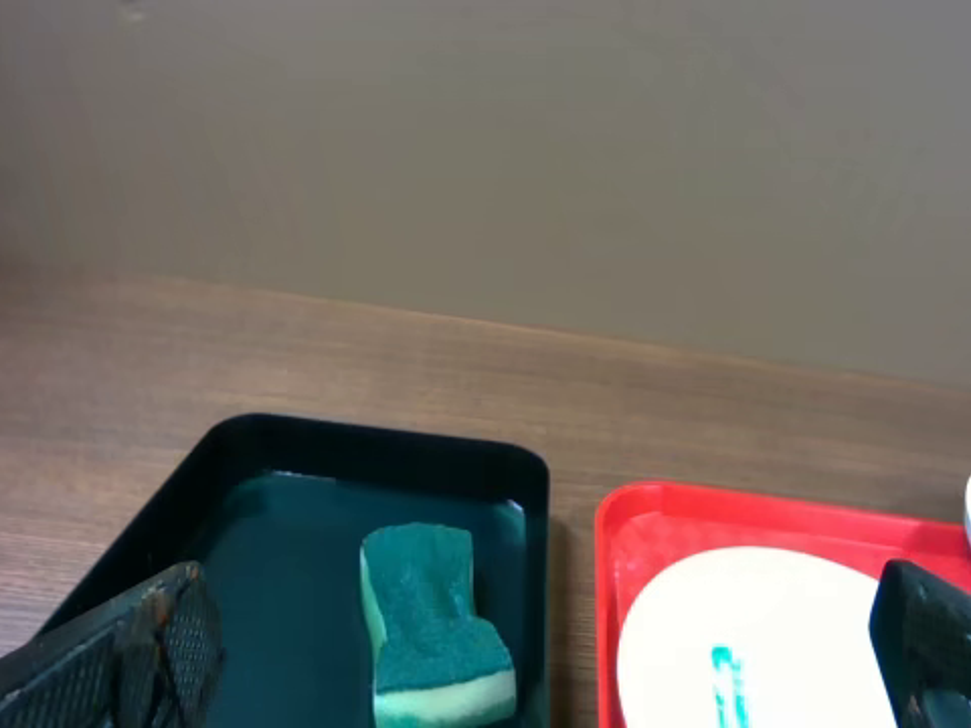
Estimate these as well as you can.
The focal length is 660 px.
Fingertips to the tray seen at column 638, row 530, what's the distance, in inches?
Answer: Around 11.7 in, I'd say.
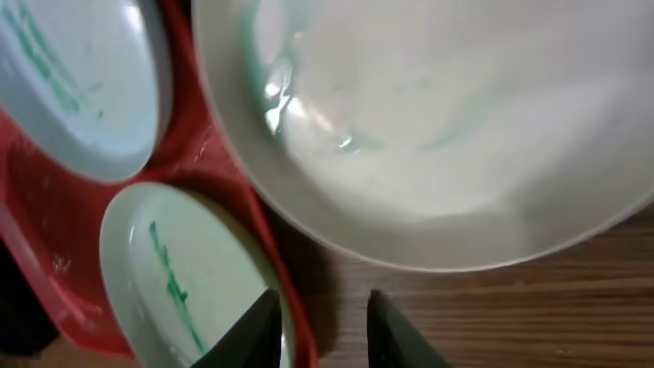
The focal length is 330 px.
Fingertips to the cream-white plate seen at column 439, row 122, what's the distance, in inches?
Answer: Around 3.3 in, I'd say.
